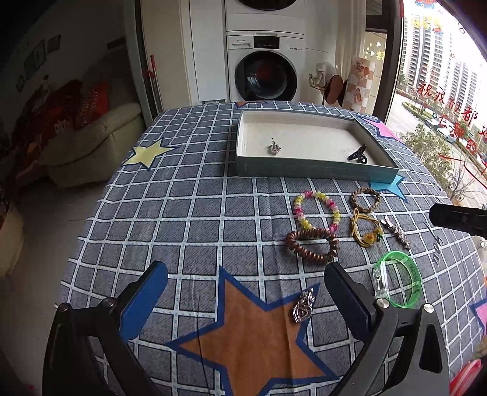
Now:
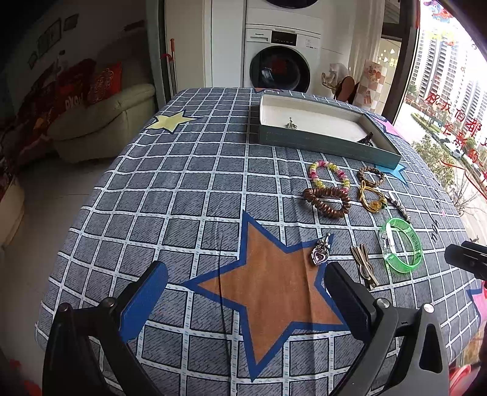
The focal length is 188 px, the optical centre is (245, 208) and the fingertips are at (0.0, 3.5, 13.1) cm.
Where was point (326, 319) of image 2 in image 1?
[307, 373]
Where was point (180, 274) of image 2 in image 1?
[163, 334]
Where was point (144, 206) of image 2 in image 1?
[123, 261]
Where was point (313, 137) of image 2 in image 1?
[297, 163]
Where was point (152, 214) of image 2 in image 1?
[131, 271]
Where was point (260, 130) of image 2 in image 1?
[238, 162]
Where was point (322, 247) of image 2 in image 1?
[305, 302]
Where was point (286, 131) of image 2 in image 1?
[266, 160]
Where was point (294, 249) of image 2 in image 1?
[274, 306]
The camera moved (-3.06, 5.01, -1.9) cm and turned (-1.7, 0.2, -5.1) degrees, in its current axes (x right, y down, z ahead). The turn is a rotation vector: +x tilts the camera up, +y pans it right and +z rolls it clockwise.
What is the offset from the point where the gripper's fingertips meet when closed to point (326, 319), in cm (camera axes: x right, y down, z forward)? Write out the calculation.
In image 1: (307, 373)
Lens distortion: too large to triangulate
Depth by eye ~ 13.8 cm
Right of the camera ~ 7.3 cm
Down from the camera ~ 10.1 cm
From the fingertips = (right, down, depth) - fingertips = (7.3, 10.1, 13.8) - (0.0, 3.5, 13.1) = (7.3, 6.6, 0.7) cm
Between the fingers? no
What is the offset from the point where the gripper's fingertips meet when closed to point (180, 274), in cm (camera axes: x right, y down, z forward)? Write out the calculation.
In image 1: (163, 334)
Lens distortion: too large to triangulate
Depth by eye ~ 16.3 cm
Right of the camera ~ -6.1 cm
Down from the camera ~ 6.2 cm
From the fingertips = (right, down, depth) - fingertips = (-6.1, 6.2, 16.3) - (0.0, 3.5, 13.1) = (-6.1, 2.7, 3.2) cm
Between the fingers? no
